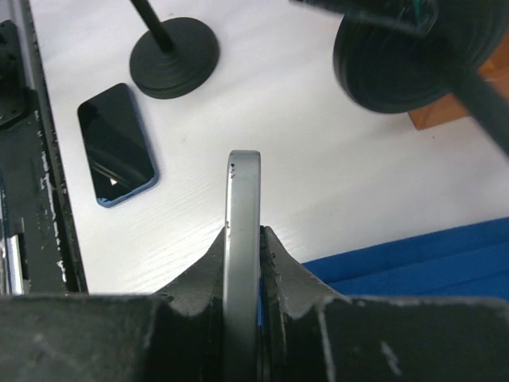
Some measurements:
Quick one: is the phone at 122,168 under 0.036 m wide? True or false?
False
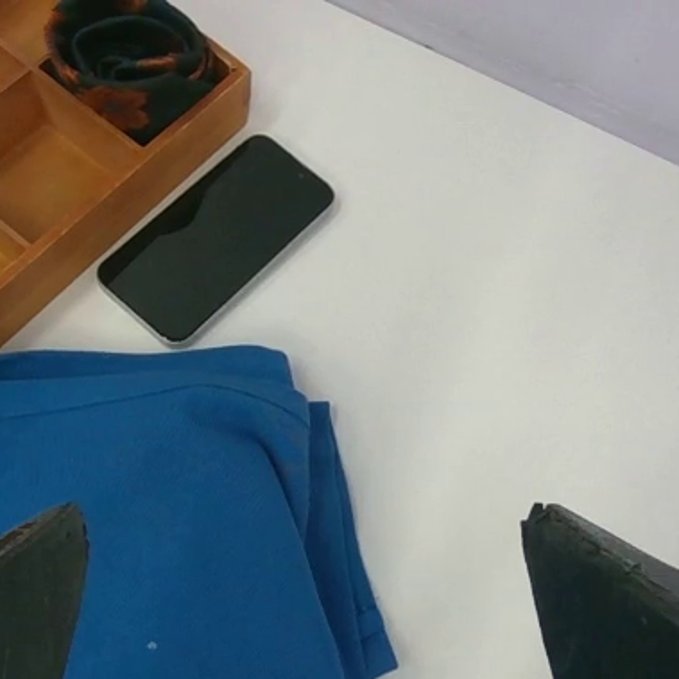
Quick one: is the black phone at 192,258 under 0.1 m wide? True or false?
True
